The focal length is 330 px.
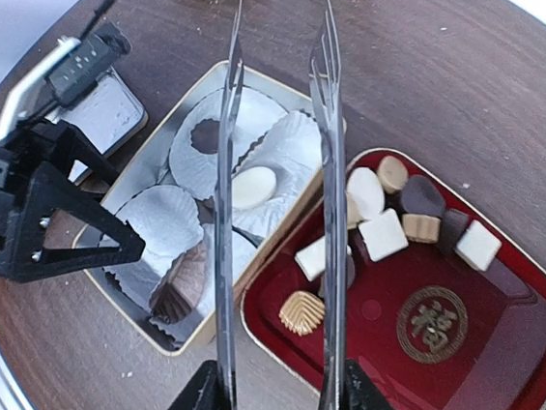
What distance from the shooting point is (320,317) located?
0.204 m

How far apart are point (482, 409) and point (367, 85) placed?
0.285 meters

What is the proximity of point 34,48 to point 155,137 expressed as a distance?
1.213 ft

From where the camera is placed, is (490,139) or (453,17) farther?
(453,17)

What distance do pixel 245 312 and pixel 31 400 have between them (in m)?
0.251

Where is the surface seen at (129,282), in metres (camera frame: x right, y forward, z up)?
(-0.110, 0.231, -0.060)

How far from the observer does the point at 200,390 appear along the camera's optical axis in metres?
0.074

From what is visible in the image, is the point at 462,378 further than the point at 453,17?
No

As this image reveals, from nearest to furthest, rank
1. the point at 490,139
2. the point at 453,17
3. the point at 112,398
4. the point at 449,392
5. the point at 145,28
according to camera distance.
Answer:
the point at 449,392 < the point at 112,398 < the point at 490,139 < the point at 453,17 < the point at 145,28

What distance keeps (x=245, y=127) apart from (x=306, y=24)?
0.140m

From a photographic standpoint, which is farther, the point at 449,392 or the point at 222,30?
the point at 222,30

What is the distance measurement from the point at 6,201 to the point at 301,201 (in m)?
0.180

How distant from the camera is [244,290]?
0.217 meters

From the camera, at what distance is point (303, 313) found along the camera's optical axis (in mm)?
205

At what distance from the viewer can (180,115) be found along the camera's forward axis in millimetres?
239

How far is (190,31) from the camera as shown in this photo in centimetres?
32.0

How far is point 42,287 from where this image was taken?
25.5 centimetres

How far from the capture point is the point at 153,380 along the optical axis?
0.720 feet

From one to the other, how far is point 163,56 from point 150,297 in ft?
0.803

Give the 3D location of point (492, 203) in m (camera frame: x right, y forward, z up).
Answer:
(0.177, 0.225, 0.000)

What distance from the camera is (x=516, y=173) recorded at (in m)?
0.228

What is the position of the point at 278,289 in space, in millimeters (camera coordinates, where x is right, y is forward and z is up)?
(4, 225, -59)

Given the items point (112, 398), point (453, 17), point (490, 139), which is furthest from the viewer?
point (453, 17)
